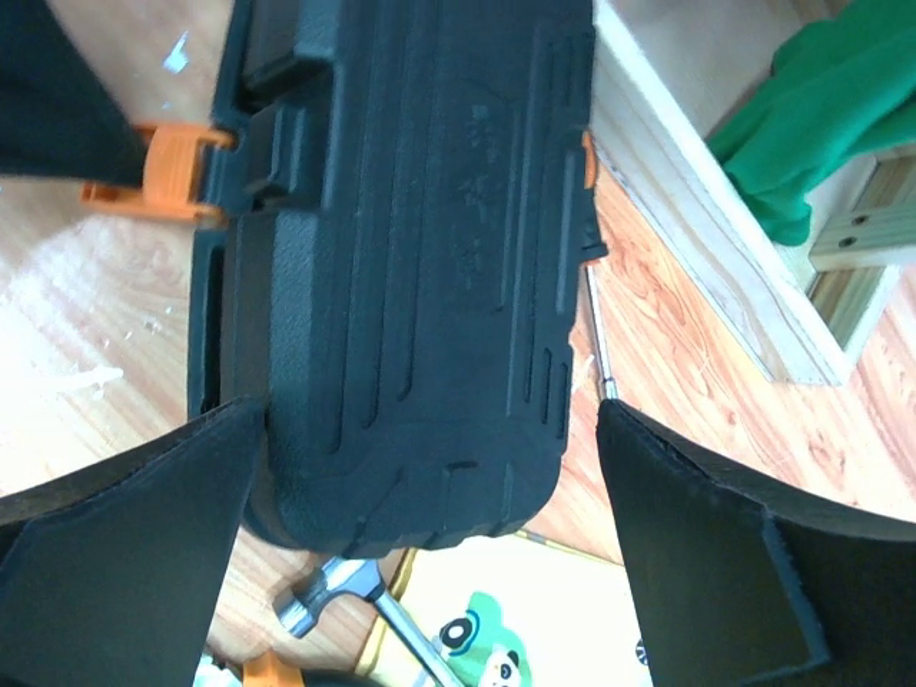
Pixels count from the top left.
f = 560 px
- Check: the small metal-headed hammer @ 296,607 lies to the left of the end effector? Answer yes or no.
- yes
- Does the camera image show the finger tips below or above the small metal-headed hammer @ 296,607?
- above
